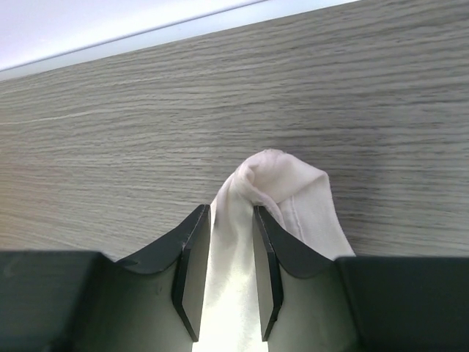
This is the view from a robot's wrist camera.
Query: In which direction and by how much should the end effector translate sideways to align with the cloth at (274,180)?
Result: right by 2.2cm
Query: What's the remaining forward stroke to the cloth?
Result: ~0.7cm
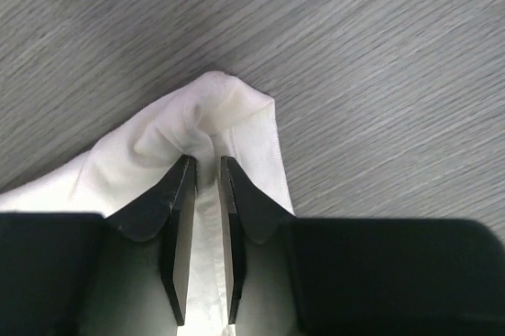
Query: In which direction and by how much should the end effector translate sideways to align with the white cloth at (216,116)?
Result: right by 0.4cm
Query: What's the remaining forward stroke to the white cloth?
Result: ~1.3cm
